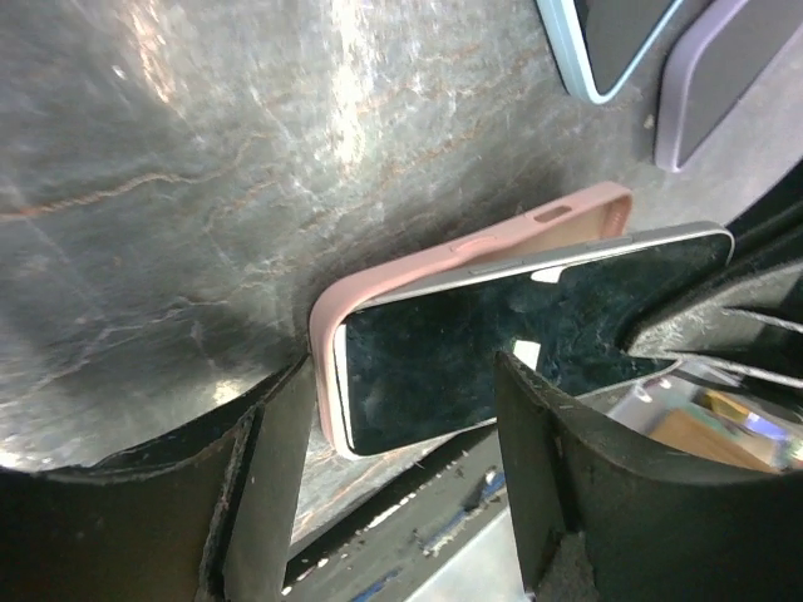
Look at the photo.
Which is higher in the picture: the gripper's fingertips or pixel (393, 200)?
Pixel (393, 200).

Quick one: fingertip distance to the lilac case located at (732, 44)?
Roughly 0.222 m.

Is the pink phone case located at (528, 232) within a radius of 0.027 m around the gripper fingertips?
nope

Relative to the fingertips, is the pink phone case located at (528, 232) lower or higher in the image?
Higher.

